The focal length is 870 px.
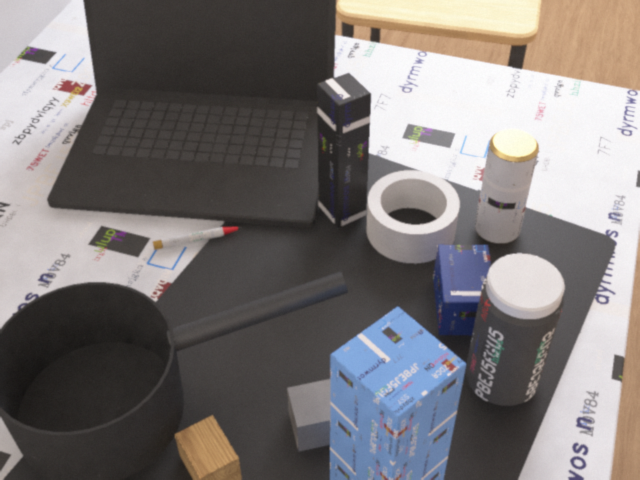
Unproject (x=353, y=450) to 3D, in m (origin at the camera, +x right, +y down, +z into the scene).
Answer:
(0.027, 0.170, 0.705)

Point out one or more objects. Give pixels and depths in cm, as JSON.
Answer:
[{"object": "pen", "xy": [193, 237], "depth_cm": 100.9}]

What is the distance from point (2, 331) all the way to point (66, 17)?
695mm

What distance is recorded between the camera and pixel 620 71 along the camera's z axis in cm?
251.6

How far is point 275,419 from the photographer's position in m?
0.853

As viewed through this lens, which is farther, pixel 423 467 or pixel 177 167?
pixel 177 167

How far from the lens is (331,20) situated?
43.24 inches

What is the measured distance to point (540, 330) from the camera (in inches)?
30.30

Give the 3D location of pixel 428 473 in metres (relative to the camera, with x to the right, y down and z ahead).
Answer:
(0.091, 0.195, 0.728)

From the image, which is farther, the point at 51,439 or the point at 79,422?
the point at 79,422

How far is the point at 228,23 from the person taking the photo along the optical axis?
1.116m

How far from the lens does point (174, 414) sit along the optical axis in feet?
2.706

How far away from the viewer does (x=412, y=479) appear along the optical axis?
27.86 inches

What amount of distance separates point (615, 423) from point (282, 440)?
32.5 centimetres

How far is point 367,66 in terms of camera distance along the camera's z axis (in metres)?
1.255

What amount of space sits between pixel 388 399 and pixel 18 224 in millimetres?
604

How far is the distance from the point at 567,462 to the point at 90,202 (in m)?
0.612

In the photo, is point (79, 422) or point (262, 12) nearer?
point (79, 422)
